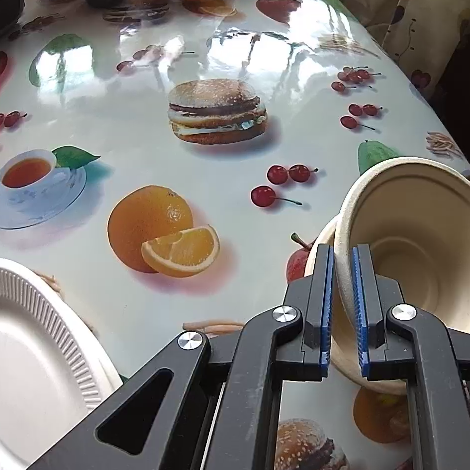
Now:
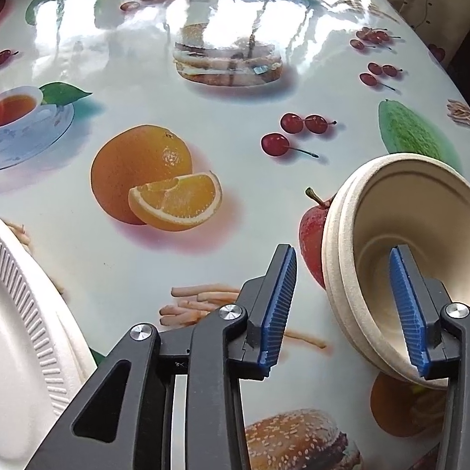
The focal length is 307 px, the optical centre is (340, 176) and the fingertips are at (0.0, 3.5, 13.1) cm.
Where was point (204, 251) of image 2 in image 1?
[207, 292]
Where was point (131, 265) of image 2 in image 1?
[146, 307]
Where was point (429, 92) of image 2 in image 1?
[409, 127]
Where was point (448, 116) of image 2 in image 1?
[427, 149]
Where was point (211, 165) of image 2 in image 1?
[208, 219]
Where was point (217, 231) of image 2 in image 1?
[217, 275]
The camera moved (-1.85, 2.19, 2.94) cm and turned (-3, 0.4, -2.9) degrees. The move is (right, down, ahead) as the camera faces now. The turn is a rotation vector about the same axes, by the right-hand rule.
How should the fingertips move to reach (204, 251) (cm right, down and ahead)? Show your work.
In image 1: (207, 292)
Lens distortion: too large to triangulate
Depth ~ 15.0 cm
Right of the camera ~ -7.3 cm
Down from the camera ~ 4.0 cm
Offset = (right, down, depth) - fingertips = (-7.3, 4.0, 15.0) - (0.0, 3.5, 13.1) = (-7.3, 0.5, 1.9) cm
Would the fingertips close on that exact spot? no
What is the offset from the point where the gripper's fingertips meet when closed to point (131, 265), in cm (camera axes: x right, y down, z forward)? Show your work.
In image 1: (146, 307)
Lens distortion: too large to triangulate
Depth ~ 12.6 cm
Right of the camera ~ -10.8 cm
Down from the camera ~ 4.6 cm
Offset = (right, down, depth) - fingertips = (-10.8, 4.6, 12.6) - (0.0, 3.5, 13.1) = (-10.8, 1.1, -0.5) cm
Would the fingertips close on that exact spot? no
